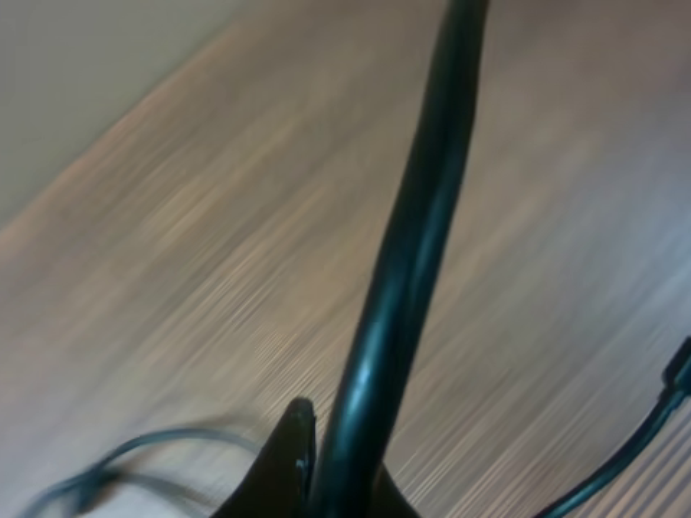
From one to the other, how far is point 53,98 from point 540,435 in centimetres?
48.3

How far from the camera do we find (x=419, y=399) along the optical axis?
11.35 inches

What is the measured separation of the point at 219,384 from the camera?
32.4cm

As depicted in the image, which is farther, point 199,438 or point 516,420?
point 199,438

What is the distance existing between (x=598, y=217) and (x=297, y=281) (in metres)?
0.21

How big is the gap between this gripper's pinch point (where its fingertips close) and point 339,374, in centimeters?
21.5

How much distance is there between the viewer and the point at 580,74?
360 millimetres

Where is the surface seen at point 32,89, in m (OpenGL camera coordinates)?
(-0.283, 0.153, -0.406)

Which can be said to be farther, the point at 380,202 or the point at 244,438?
the point at 380,202

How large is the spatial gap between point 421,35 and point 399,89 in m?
0.06

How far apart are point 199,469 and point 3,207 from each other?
1.125 feet

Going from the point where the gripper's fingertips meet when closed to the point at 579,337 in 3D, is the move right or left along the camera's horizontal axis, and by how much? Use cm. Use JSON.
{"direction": "right", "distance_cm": 14.4}

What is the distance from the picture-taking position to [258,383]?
317 millimetres

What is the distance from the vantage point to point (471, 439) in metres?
0.27

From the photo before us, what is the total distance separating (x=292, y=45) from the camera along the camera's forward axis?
0.46 meters

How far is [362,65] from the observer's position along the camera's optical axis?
421mm

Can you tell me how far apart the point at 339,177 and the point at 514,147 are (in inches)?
5.24

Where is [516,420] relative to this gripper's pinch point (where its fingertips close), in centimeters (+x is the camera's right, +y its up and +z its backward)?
(10.3, -5.9, -17.6)

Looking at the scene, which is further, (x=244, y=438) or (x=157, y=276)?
(x=157, y=276)

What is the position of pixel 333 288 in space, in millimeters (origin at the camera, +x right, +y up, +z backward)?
(-9, -21, -334)

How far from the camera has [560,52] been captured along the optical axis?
14.72 inches

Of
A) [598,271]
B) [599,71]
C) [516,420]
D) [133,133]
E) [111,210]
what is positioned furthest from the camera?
[133,133]

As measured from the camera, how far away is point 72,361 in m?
0.36

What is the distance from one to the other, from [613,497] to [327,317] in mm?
191

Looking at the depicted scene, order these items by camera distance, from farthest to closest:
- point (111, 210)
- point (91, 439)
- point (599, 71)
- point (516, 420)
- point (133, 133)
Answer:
point (133, 133) → point (111, 210) → point (599, 71) → point (91, 439) → point (516, 420)

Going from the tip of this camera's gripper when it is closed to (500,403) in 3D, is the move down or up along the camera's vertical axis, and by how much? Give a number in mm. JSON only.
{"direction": "down", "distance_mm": 51}

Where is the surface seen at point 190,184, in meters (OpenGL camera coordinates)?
(-0.139, 0.066, -0.411)
